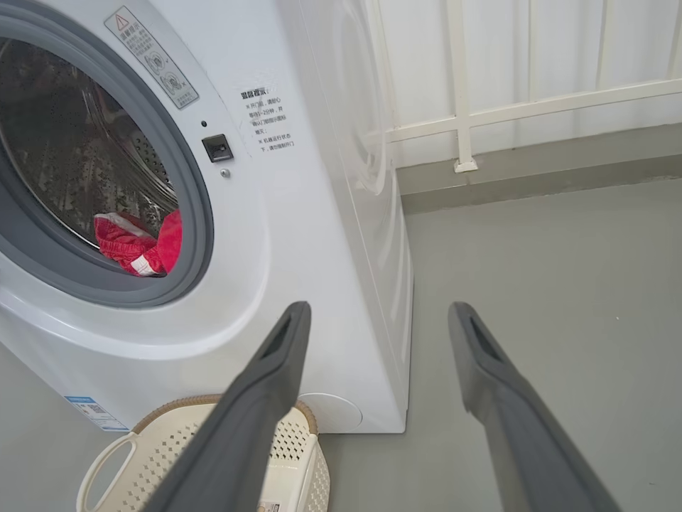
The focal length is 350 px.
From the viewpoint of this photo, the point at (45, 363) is 22.1 inches away.
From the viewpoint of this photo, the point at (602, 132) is 44.9 inches away.
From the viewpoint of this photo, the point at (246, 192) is 13.5 inches away.
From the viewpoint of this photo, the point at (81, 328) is 20.3 inches away.
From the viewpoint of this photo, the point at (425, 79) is 44.9 inches away.
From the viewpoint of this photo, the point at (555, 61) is 40.5 inches away.
